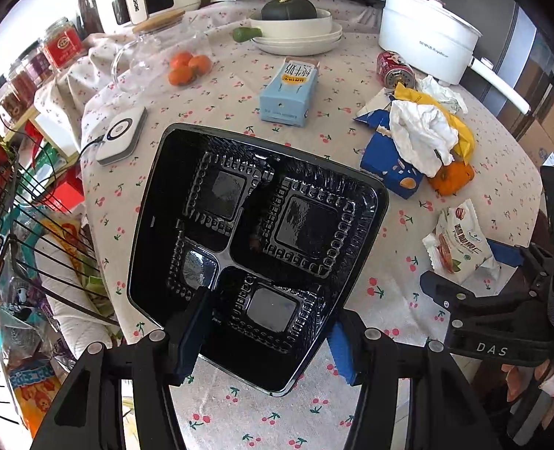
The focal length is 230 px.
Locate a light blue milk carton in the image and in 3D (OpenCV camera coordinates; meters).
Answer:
(290, 91), at (0.015, -0.135, 0.201)

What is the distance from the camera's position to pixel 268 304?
4.17 inches

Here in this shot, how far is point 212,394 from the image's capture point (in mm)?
120

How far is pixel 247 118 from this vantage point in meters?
0.233

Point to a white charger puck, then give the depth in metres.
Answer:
(122, 134), 0.215 metres

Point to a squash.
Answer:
(289, 10)

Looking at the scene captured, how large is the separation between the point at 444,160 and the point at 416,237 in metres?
0.075

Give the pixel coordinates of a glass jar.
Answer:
(155, 55)

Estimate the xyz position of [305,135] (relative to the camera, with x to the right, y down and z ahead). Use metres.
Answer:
(0.030, -0.093, 0.220)

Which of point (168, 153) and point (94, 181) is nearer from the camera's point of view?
point (168, 153)

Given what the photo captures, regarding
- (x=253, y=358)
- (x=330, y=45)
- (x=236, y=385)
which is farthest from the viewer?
(x=330, y=45)

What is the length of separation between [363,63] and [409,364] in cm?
43.6

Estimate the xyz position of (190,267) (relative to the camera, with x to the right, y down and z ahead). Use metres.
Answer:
(-0.048, 0.023, 0.118)

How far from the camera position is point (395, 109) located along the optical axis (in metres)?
0.164

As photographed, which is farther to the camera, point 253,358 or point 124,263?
point 124,263

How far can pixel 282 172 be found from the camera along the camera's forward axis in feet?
0.351

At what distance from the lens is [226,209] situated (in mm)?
114

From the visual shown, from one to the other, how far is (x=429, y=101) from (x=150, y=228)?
1.016 ft

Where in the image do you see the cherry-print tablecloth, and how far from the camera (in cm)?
(215,105), 24.7 cm

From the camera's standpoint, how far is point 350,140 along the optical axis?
0.219 meters

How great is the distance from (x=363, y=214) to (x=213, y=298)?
8.3 centimetres

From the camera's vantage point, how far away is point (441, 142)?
15.6 cm

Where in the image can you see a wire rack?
(18, 220)
